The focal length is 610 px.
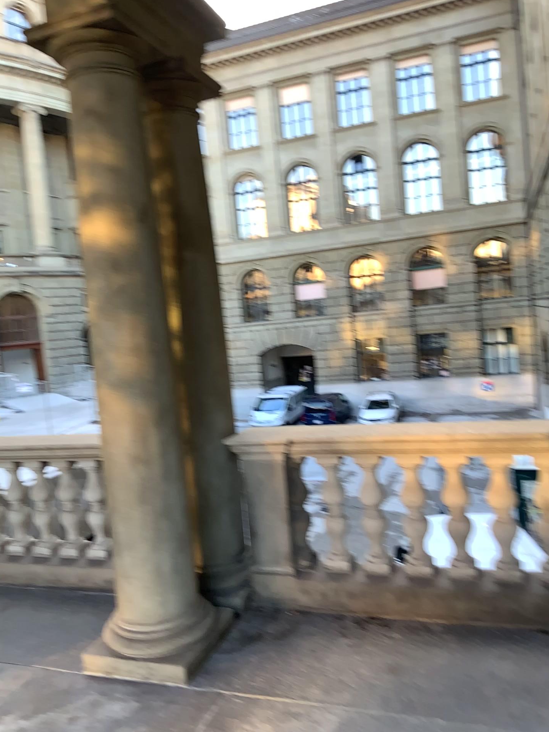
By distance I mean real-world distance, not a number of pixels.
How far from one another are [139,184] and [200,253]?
676 mm

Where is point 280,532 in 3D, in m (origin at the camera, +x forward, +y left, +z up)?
(3.53, -0.03, -0.96)

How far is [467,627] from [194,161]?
297 cm

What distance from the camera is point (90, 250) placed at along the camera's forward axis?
292cm

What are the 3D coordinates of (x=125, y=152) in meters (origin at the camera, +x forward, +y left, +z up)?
(2.92, 0.72, 1.02)

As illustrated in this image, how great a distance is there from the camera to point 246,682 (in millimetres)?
2813

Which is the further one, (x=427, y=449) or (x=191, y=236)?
(x=191, y=236)

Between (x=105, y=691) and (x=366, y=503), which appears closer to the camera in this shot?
(x=105, y=691)

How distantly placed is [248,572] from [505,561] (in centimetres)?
143

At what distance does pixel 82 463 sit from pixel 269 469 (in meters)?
1.37

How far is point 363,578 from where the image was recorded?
3439mm

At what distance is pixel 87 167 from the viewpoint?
2.89 metres

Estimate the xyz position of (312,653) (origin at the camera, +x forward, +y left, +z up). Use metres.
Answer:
(3.00, -0.18, -1.40)

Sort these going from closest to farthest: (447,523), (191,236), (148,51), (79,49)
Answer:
(79,49), (148,51), (447,523), (191,236)

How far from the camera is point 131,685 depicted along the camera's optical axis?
9.44 feet

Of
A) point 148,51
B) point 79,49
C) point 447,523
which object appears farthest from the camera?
point 447,523

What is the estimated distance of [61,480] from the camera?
161 inches

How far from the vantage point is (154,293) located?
299 centimetres

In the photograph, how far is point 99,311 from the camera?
9.62 ft

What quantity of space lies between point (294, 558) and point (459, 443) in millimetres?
1193

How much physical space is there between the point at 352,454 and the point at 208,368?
0.98 m

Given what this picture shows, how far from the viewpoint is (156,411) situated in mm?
2996

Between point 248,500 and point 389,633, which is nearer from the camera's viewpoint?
point 389,633
